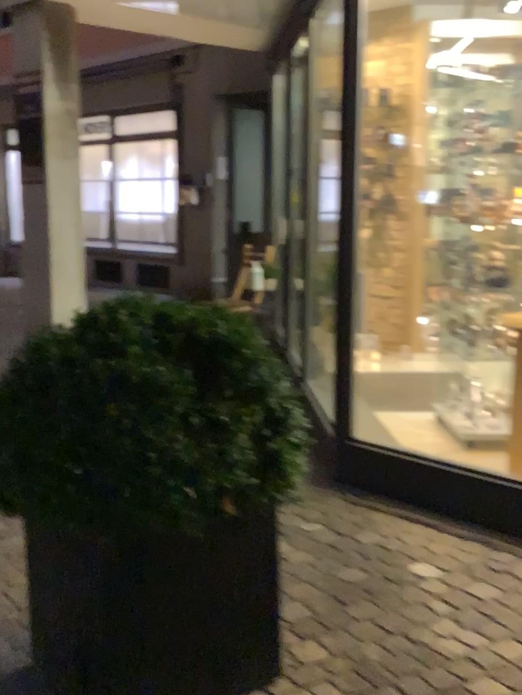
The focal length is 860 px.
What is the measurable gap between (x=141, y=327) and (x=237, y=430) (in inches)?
13.7

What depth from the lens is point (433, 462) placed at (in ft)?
11.3

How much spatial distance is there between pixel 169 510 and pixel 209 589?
1.23ft

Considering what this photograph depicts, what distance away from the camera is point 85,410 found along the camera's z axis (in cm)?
187

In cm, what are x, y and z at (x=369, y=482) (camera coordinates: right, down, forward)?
(46, 58, 373)

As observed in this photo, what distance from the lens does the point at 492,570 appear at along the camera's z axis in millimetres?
2926

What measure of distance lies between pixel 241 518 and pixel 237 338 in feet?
1.44

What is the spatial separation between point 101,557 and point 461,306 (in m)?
2.84

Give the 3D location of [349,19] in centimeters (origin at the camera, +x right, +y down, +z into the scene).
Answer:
(36, -133, 346)

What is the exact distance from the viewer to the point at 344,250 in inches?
141

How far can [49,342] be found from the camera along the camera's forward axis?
2.03m

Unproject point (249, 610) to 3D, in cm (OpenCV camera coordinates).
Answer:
(-3, 67, 221)

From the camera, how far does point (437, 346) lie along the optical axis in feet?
14.9

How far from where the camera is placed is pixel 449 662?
2371mm

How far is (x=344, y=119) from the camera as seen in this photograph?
3558 millimetres

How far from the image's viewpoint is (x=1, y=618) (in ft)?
8.55
